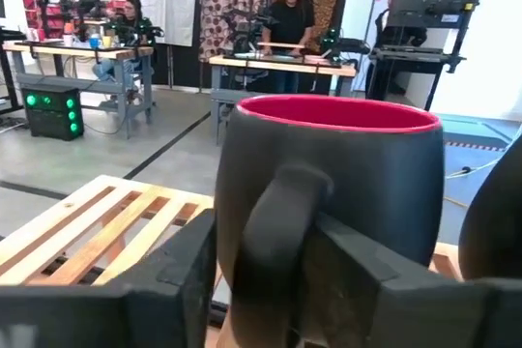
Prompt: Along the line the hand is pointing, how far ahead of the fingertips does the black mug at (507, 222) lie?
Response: 3.6 centimeters

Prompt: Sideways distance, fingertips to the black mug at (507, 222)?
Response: Right 12.7 centimeters

